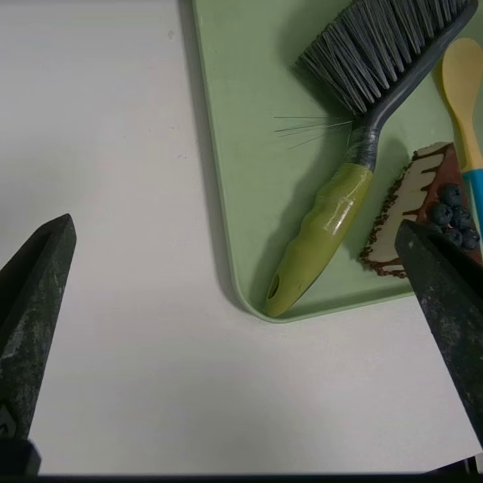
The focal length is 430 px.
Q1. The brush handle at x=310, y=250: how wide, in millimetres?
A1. 27

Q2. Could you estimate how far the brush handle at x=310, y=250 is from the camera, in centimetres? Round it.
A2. 28

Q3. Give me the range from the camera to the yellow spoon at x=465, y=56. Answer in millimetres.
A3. 343

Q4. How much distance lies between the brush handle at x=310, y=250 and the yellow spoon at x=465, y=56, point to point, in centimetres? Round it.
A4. 22

